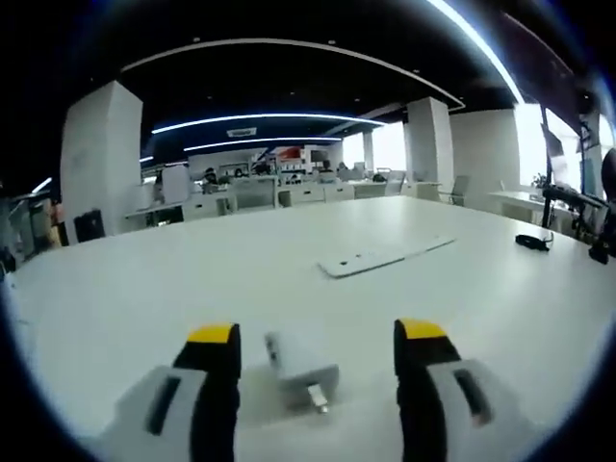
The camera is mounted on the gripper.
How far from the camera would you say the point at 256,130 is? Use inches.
209.0 inches.
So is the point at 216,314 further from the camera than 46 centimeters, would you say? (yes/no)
No.
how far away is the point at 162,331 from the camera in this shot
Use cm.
14.7 centimeters.
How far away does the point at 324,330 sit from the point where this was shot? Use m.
0.165 meters.
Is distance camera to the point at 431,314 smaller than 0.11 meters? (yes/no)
No.
